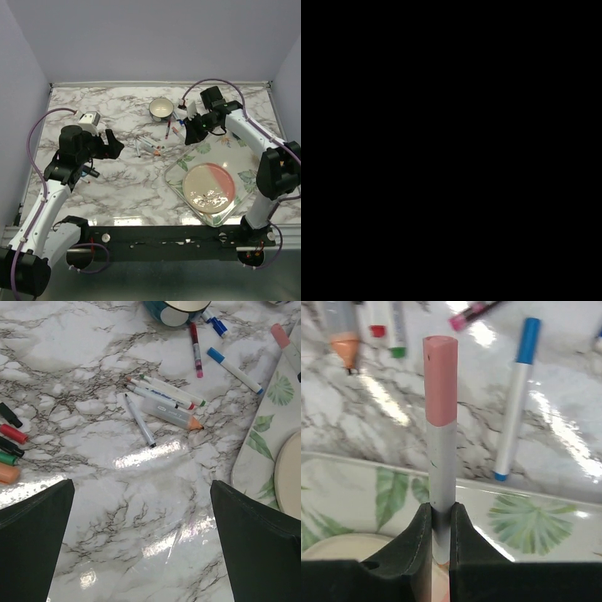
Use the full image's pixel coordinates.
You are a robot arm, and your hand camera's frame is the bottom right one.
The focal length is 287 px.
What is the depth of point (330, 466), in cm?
26.5
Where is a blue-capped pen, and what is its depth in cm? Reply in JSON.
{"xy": [516, 399], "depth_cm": 22.0}
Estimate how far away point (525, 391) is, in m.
0.220
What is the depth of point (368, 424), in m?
0.250
